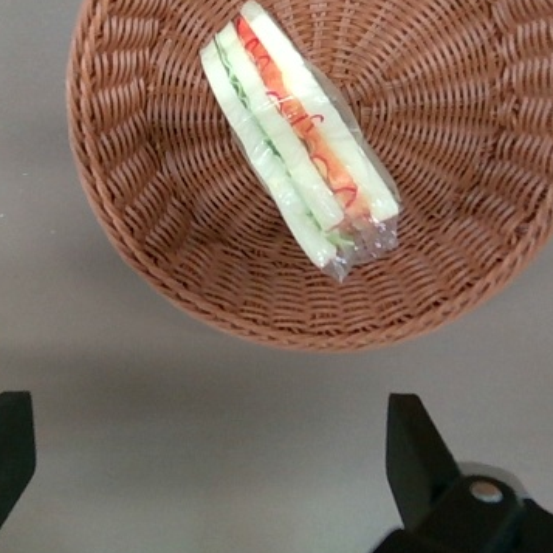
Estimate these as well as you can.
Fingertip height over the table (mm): 247
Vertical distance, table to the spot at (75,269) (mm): 0
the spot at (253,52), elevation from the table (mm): 56
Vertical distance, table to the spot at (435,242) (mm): 19
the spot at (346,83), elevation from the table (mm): 17
